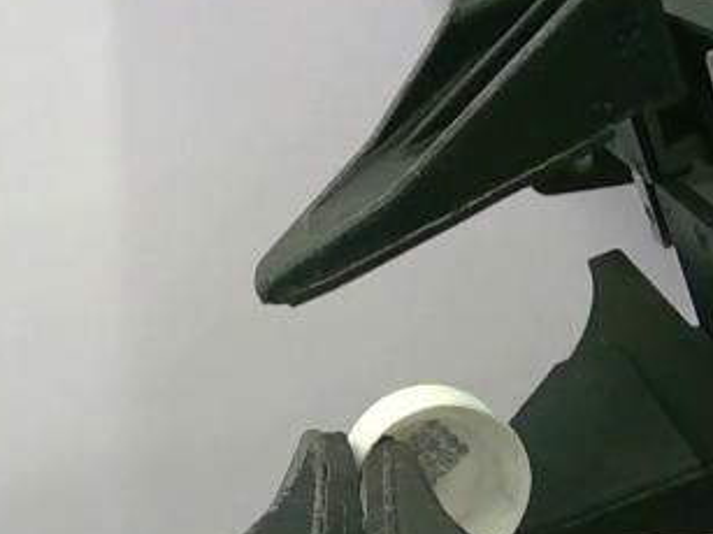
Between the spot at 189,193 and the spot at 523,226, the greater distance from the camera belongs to the spot at 523,226.
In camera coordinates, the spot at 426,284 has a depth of 33.1 inches.
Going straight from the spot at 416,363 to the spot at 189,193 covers 9.8 inches.
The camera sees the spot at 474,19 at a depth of 7.8 inches.
